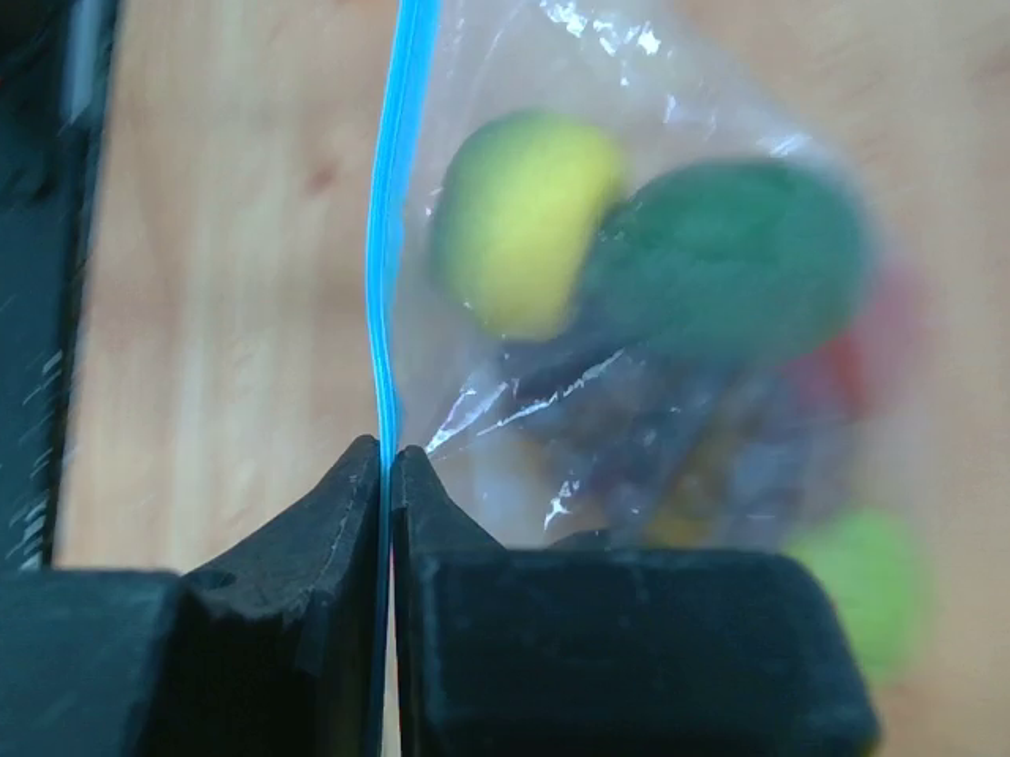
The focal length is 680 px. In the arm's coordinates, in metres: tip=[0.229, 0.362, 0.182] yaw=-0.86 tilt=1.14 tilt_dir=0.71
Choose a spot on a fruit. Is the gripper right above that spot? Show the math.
Fruit: at (860, 555)
Where the gripper would land: (402, 509)
Gap right in the picture ≈ 0.196 m
Gap up in the picture ≈ -0.022 m
Picture right, in the arm's axes = (cos(yaw), sin(yaw)) = (cos(-0.86), sin(-0.86)) = (0.652, -0.758)
Picture up, in the arm's axes = (-sin(yaw), cos(yaw)) = (0.758, 0.652)
Move = gap right * picture right + gap up * picture up = 0.196 * (0.652, -0.758) + (-0.022) * (0.758, 0.652) = (0.111, -0.163) m
Goal = tip + move = (0.229, 0.362) + (0.111, -0.163) = (0.340, 0.199) m
Length of the move = sqrt(0.111^2 + (-0.163)^2) = 0.197 m
Lined up (within 0.02 m)? 0.197 >= 0.02, so no
